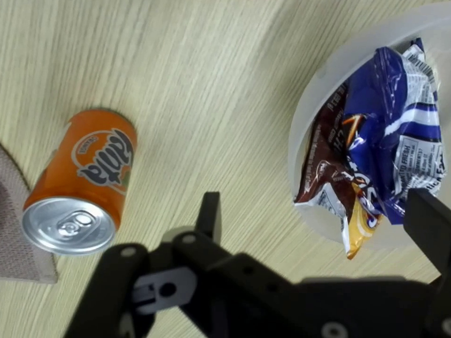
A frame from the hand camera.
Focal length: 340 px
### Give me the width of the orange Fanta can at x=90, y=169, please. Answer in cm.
Approximately 5.5 cm.

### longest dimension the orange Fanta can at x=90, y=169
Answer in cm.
It's about 11.4 cm long.

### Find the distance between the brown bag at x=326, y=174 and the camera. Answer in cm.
The brown bag at x=326, y=174 sits about 24.6 cm away.

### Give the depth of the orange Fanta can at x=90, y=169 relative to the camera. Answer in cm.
21.9 cm or so.

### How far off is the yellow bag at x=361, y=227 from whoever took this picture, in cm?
The depth is 26.4 cm.

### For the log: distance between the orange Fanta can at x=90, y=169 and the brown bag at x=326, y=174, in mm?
About 159 mm, straight-line.

